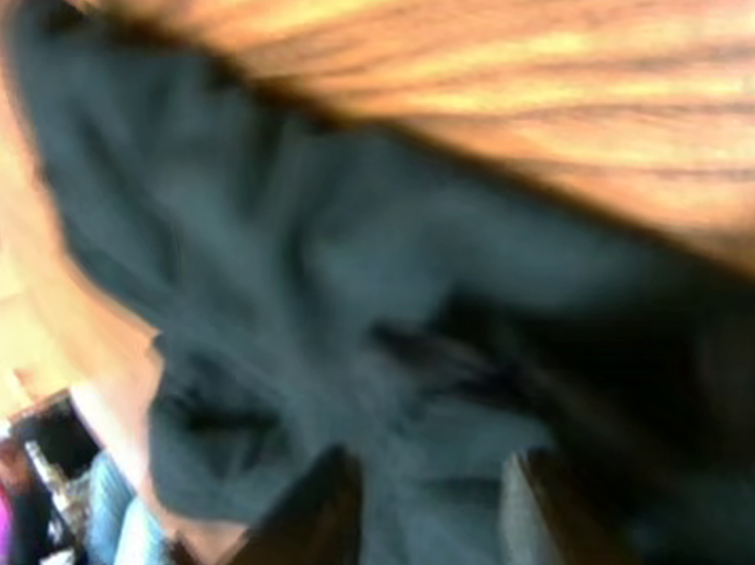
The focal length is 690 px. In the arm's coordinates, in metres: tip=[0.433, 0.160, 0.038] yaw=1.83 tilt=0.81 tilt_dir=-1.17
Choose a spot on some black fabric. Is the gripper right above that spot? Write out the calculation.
Black fabric: pixel (408, 315)
Where the gripper would land: (546, 394)
Gap right in the picture ≈ -0.038 m
Gap up in the picture ≈ -0.006 m (measured in the arm's xy plane; from this camera angle, the point appears above the landing spot)
Picture right, in the arm's axes = (cos(yaw), sin(yaw)) = (cos(1.83), sin(1.83)) = (-0.256, 0.967)
Picture up, in the arm's axes = (-sin(yaw), cos(yaw)) = (-0.967, -0.256)
Move = gap right · picture right + gap up · picture up = -0.038 · (-0.256, 0.967) + (-0.006) · (-0.967, -0.256) = (0.016, -0.035) m
Target = tip + move = (0.433, 0.160) + (0.016, -0.035) = (0.449, 0.125) m
Distance to move = √(0.016² + (-0.035)²) = 0.038 m
Lined up (within 0.02 m)? 0.038 ≥ 0.02, so no
